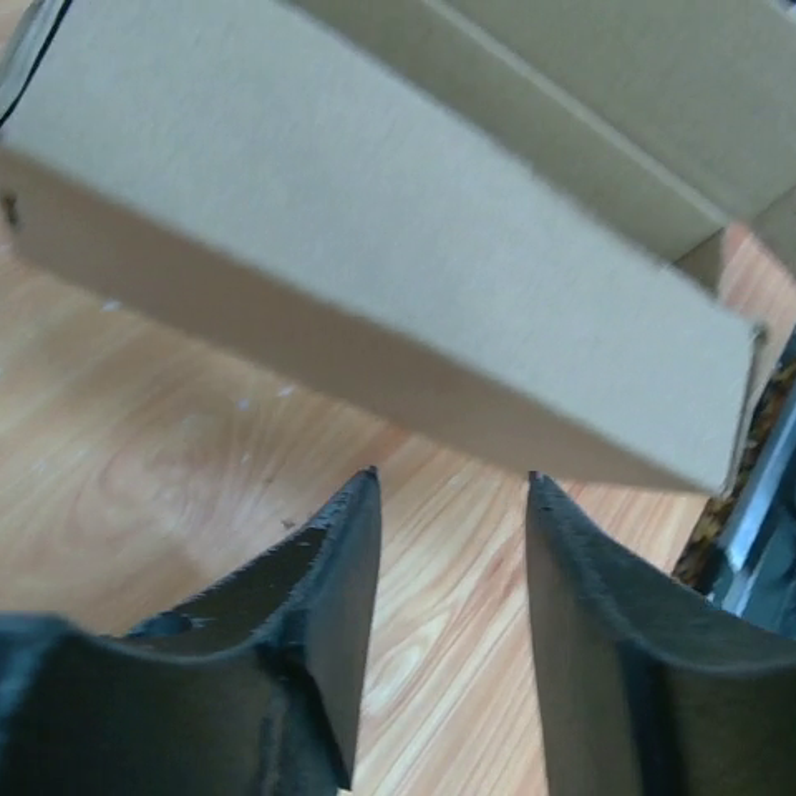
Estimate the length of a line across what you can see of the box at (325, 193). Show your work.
Physical size ≈ 17.7 cm
Opposite edges: (6, 53), (749, 380)
Size in pixels = √((749 - 6)² + (380 - 53)²) = 812 px
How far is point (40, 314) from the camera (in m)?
0.189
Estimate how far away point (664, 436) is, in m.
0.178
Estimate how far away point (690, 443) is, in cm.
18.2
